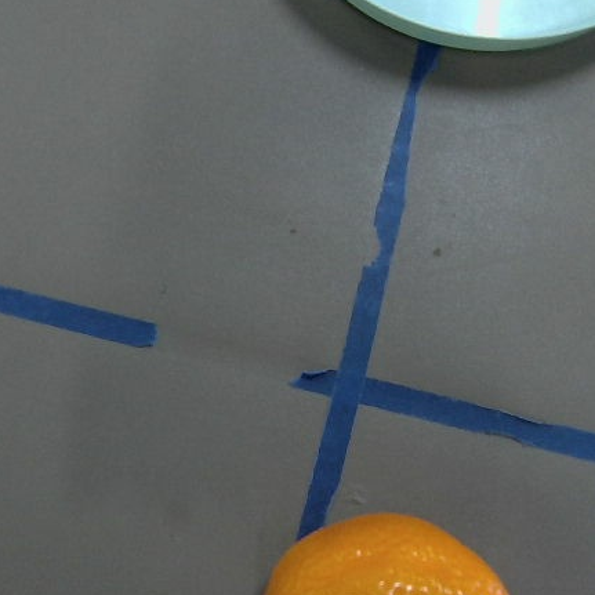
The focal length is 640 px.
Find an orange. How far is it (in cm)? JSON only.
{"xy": [373, 572], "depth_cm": 16.7}
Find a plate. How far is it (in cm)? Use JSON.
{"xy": [499, 11], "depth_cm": 25.5}
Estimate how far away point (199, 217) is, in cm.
24.3
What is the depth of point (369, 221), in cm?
24.3
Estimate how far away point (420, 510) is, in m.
0.219
